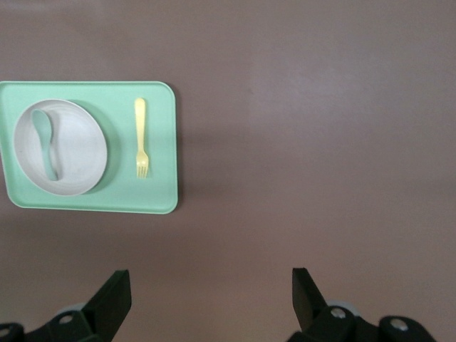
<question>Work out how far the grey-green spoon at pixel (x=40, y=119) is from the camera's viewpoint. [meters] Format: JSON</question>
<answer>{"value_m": 0.542}</answer>
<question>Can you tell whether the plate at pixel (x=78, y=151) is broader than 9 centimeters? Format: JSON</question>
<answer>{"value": true}</answer>
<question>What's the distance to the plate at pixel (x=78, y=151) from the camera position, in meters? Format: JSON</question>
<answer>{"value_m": 0.567}</answer>
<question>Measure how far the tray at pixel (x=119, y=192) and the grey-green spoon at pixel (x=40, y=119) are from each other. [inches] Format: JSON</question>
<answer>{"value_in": 8.2}</answer>
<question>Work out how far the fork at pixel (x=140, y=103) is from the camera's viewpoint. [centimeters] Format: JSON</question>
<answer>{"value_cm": 53.3}</answer>
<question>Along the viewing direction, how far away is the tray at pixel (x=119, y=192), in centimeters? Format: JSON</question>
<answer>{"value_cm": 58.1}</answer>
